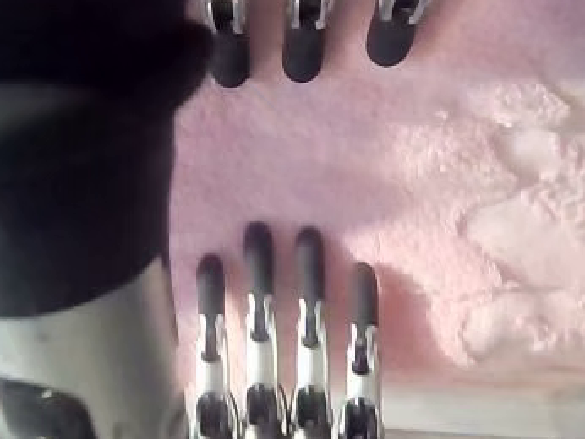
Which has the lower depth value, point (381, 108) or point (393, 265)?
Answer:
point (381, 108)
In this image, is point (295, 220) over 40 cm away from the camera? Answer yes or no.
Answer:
no
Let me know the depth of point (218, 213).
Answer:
approx. 20.2 cm
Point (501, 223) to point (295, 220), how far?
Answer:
approx. 8.3 cm
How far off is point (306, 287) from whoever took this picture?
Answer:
approx. 21.4 cm
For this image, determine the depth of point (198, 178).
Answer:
approx. 18.9 cm
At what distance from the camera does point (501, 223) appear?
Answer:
approx. 21.0 cm
